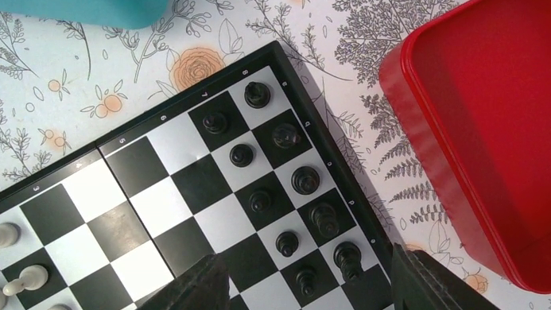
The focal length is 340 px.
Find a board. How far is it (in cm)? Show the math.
Location: (146, 203)
Edge pixels: (6, 190), (361, 190)
Size in pixels = 361 - 6 = 355 px
Physical size ≈ 24.0 cm
Depth = focal length × physical size / size in pixels = 340 × 24.0 / 355 = 23.0 cm
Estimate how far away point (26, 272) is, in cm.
22.1
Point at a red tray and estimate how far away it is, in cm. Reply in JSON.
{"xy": [514, 82], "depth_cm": 26.0}
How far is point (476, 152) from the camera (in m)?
0.259
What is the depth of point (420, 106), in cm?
20.7
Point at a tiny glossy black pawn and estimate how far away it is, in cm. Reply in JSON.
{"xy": [305, 181], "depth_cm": 21.8}
